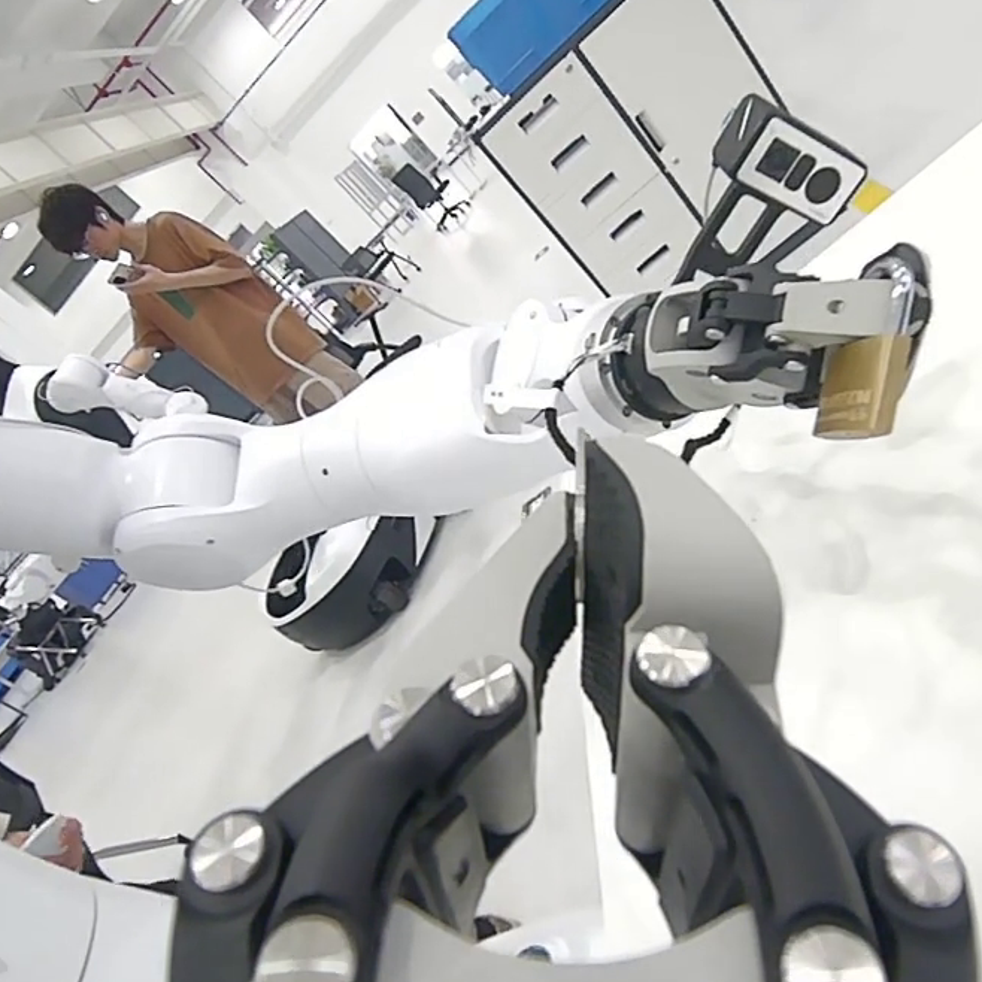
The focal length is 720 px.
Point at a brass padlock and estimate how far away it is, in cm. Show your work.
Position in the image: (861, 385)
Edges: (856, 438), (870, 336)
Size in pixels = √((870 - 856)² + (438 - 336)²) = 103 px
Real size ≈ 3.5 cm
Depth = focal length · real size / size in pixels = 720 · 3.5 / 103 = 24.5 cm
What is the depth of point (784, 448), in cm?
47.6
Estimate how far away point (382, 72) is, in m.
5.741
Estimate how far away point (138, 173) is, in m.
6.022
